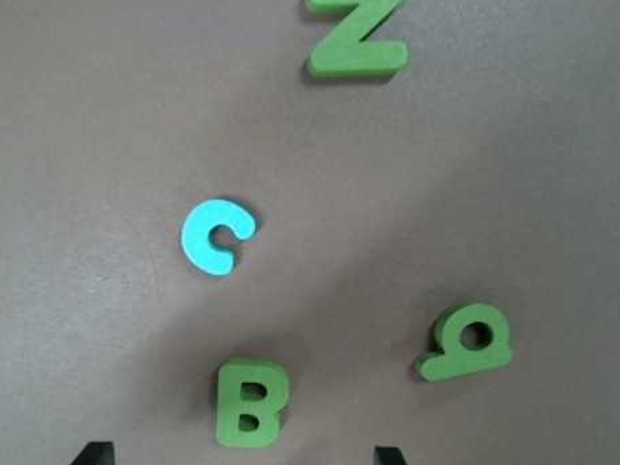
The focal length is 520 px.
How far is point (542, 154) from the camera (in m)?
0.180
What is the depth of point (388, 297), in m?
0.187
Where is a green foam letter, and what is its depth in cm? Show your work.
Pixel: (250, 415)
Edges: (251, 447), (254, 358)
Span in the image = √((254 − 251)² + (447 − 358)²) = 89 px
Real span ≈ 3.3 cm
Depth = focal length × real span / span in the image = 520 × 3.3 / 89 = 19.3 cm
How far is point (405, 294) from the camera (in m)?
0.187
